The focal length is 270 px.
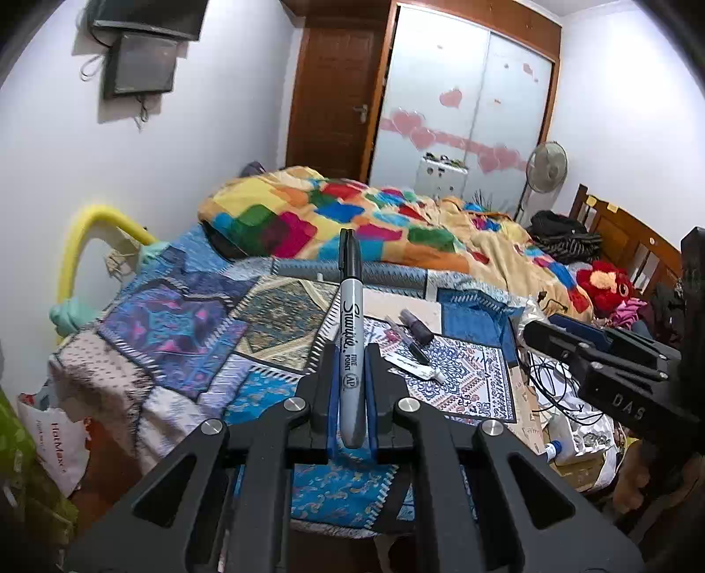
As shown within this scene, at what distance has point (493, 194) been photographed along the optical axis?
80.04 inches

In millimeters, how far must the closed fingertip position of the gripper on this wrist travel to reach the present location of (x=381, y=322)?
358

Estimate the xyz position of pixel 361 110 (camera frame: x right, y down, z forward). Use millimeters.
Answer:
(81, -1720, 2290)

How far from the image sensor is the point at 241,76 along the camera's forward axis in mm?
1392

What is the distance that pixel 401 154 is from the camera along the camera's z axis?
1954mm

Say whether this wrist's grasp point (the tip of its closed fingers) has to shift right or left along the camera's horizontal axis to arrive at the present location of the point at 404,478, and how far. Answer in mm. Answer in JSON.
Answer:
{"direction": "right", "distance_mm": 69}

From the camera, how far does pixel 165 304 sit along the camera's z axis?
39.7 cm

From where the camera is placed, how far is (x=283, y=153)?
2.60 metres

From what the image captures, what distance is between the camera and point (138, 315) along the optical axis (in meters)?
0.35

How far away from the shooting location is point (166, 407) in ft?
0.84

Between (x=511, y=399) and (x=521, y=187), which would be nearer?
(x=511, y=399)

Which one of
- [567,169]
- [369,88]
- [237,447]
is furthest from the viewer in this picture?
[369,88]

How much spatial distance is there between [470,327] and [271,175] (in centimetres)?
85.0

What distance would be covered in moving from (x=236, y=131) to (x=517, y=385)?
7.069ft

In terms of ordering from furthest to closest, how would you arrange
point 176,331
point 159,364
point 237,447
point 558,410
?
point 558,410, point 176,331, point 159,364, point 237,447

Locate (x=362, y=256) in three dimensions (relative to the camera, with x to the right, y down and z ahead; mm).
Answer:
(23, -67, 647)

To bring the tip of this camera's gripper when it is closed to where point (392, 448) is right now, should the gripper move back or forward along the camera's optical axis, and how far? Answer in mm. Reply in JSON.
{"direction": "back", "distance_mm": 65}

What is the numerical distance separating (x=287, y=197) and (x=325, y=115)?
2.12 m

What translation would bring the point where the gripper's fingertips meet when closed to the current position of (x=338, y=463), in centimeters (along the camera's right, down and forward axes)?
(-2.0, 19.9, 16.6)

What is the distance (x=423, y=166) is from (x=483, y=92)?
923 millimetres

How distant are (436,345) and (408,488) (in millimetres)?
248

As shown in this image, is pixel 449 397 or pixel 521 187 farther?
pixel 521 187

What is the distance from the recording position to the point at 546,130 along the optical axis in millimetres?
1595

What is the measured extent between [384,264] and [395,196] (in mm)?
610

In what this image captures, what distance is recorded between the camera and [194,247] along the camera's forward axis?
644 mm

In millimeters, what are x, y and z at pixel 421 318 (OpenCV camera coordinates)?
(131, 67, 506)

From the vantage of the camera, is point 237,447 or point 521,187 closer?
point 237,447
